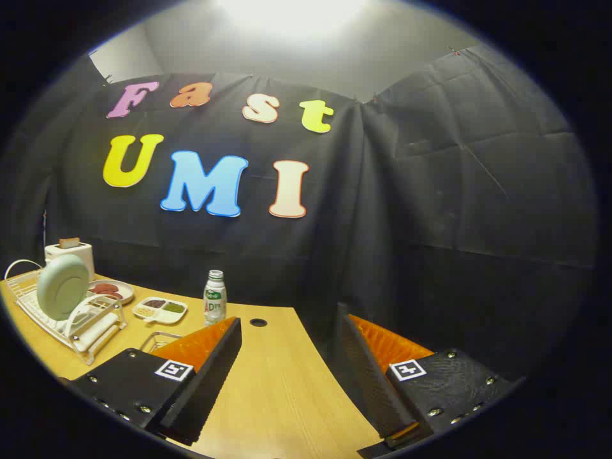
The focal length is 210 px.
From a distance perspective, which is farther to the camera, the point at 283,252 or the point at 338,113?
the point at 338,113

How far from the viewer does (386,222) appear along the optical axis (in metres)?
0.81

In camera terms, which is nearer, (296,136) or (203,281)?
(203,281)

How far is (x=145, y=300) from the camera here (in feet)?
1.61

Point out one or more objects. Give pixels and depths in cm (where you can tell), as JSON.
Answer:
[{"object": "wire basket", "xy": [154, 343]}, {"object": "pale green plate", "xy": [62, 287]}, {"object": "small divided dish", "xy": [160, 309], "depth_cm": 46.6}, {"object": "table", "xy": [278, 382], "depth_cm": 29.1}, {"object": "white toaster", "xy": [70, 256]}, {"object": "white bottle", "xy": [215, 298], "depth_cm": 46.6}]

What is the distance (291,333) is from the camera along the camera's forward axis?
52.4cm

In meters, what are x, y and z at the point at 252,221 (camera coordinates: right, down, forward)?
(-0.234, -0.041, 0.889)

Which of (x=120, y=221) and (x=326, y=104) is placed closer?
(x=120, y=221)

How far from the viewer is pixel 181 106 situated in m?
0.76

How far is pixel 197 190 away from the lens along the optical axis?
0.81m

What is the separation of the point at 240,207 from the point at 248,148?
331mm

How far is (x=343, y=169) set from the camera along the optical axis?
1.03m

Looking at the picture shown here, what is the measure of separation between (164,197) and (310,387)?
92.7 cm

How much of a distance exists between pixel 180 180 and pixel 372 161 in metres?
0.90

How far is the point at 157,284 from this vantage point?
0.71 meters

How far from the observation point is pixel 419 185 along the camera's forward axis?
0.68 meters

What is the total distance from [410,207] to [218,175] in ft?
2.63

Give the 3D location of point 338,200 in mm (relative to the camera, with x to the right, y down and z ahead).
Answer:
(159, -164, 1011)
